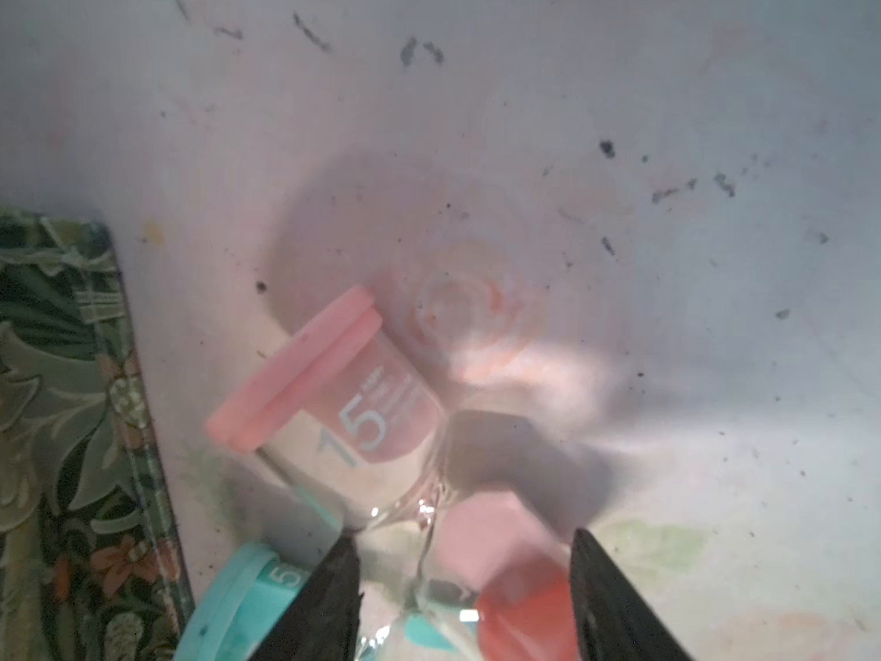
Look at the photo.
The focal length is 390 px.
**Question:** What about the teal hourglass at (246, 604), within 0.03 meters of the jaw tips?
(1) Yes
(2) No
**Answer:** 2

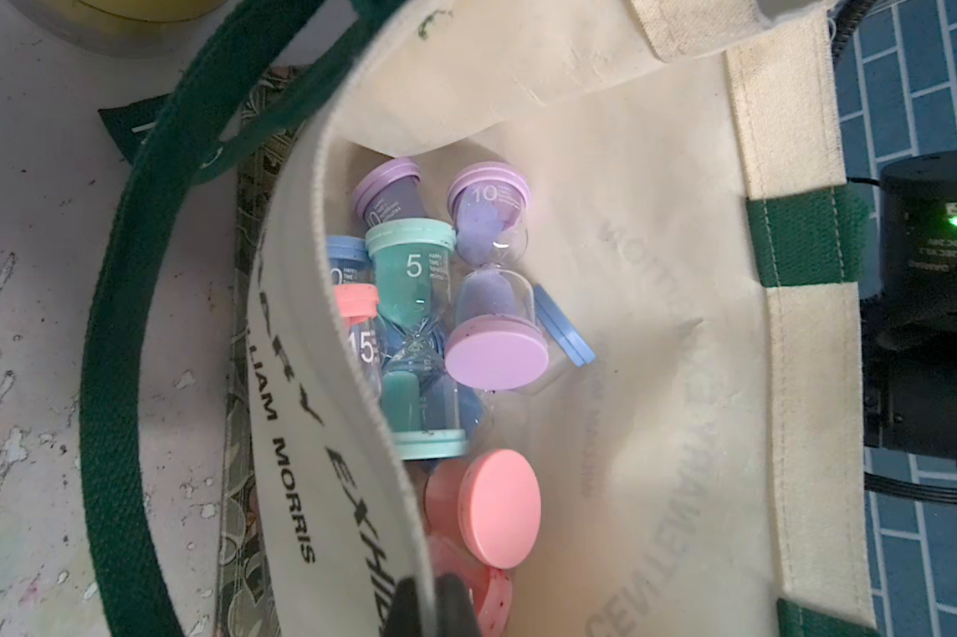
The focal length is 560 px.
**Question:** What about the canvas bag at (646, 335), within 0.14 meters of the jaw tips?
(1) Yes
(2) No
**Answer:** 2

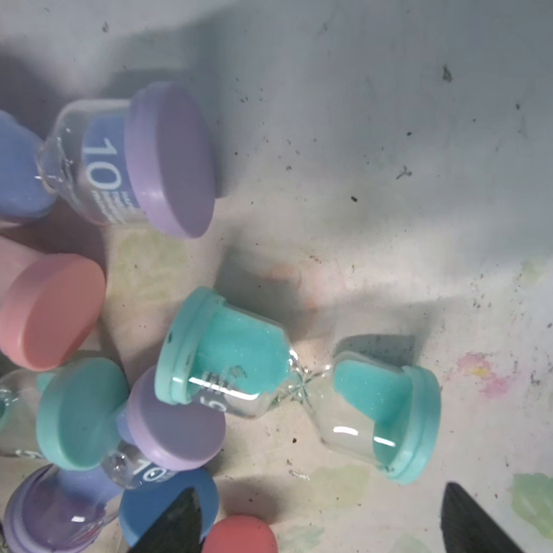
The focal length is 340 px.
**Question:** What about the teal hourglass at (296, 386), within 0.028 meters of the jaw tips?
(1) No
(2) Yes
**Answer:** 1

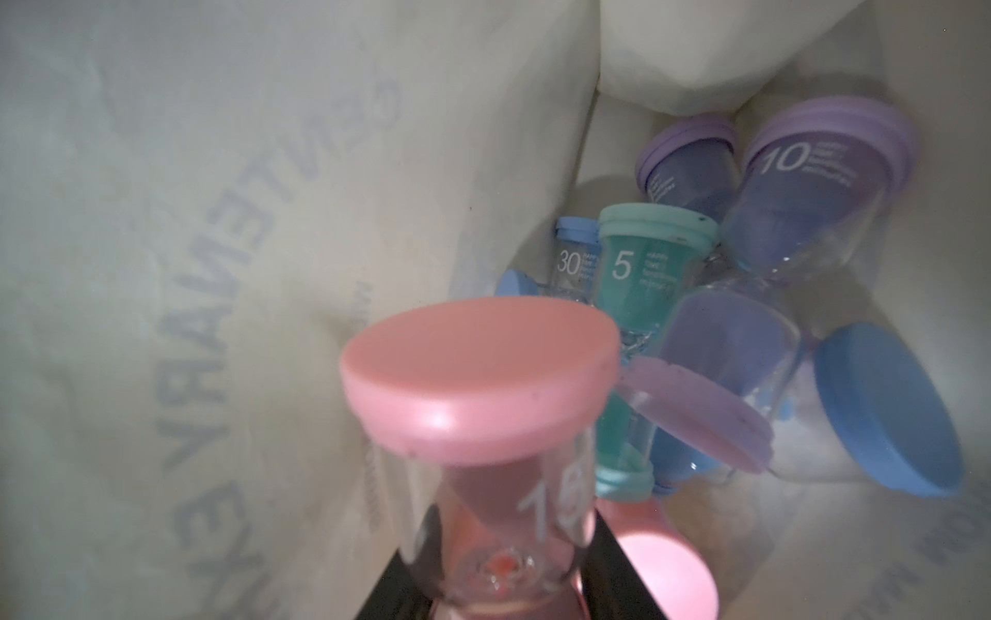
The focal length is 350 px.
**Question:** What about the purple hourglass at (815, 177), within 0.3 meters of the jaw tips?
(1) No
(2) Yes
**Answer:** 2

